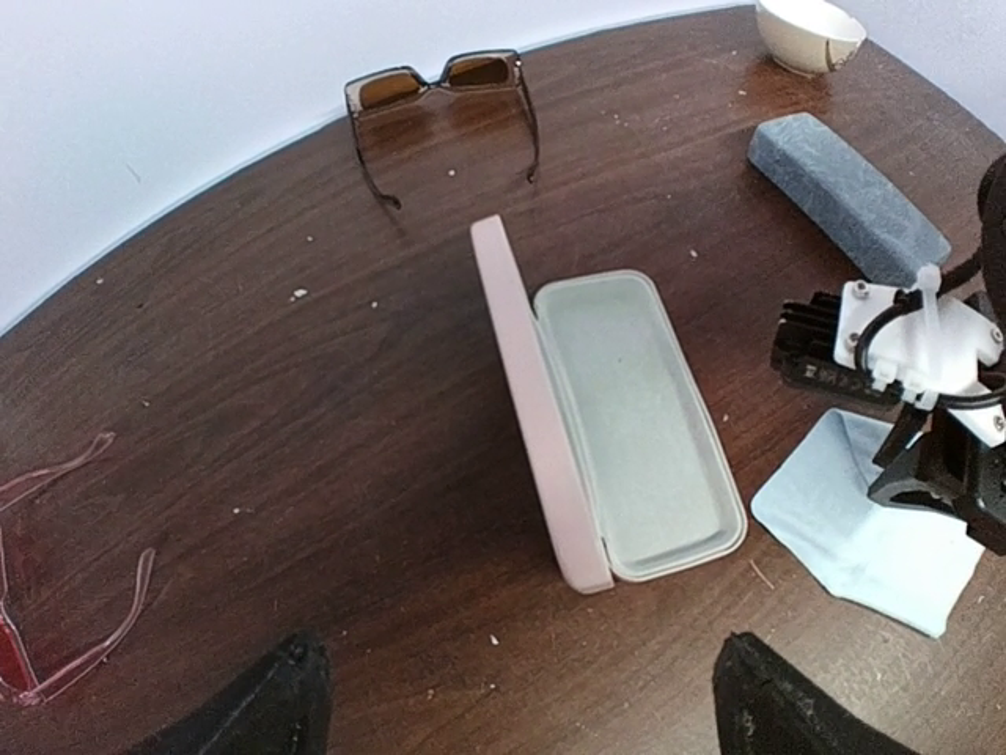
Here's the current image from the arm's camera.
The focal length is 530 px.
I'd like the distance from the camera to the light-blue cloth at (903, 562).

22.0 centimeters.

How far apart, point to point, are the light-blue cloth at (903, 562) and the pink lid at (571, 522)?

20.2 centimeters.

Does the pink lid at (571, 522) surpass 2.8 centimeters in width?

No.

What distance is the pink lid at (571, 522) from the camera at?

16.6 centimeters.

